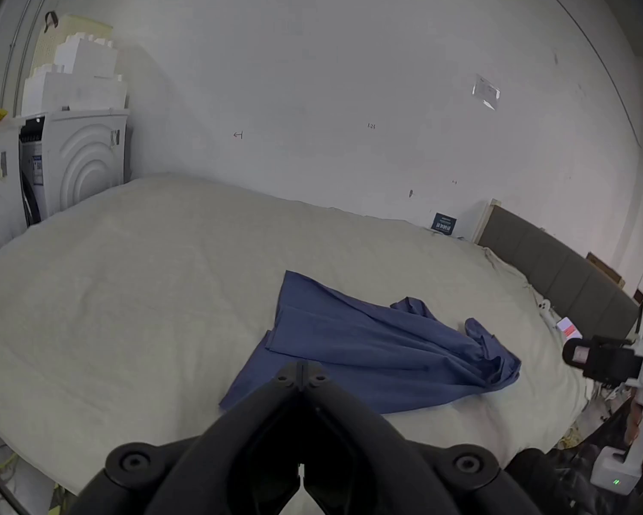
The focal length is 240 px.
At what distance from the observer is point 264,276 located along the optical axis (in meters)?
0.518

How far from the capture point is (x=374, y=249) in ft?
2.743

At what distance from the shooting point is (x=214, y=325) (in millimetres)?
360

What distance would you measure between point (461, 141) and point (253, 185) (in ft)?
4.039

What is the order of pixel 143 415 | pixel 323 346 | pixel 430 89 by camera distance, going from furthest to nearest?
pixel 430 89, pixel 323 346, pixel 143 415

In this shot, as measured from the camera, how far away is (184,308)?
36.6 cm

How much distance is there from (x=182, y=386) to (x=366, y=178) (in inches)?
48.73

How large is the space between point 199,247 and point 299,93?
929mm

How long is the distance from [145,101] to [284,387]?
1.496 m

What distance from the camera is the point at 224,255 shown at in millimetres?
539

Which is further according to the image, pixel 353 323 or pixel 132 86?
pixel 132 86

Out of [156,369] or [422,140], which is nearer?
[156,369]

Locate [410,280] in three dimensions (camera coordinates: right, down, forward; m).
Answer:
(0.265, 0.068, 0.697)

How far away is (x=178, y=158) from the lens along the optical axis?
1.067 m

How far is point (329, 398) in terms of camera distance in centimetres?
7.8

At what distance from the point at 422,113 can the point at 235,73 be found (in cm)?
99.3

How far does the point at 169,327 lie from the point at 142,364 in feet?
0.260

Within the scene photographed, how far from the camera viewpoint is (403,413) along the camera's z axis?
31.3 centimetres

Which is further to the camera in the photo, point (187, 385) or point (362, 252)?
point (362, 252)

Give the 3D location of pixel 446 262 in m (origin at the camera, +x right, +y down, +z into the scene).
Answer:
(0.521, 0.019, 0.934)

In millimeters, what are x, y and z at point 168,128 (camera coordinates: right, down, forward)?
(-788, -679, 984)

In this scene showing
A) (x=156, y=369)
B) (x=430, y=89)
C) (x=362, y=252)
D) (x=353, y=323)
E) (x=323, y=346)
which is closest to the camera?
(x=156, y=369)

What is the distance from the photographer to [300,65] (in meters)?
0.939
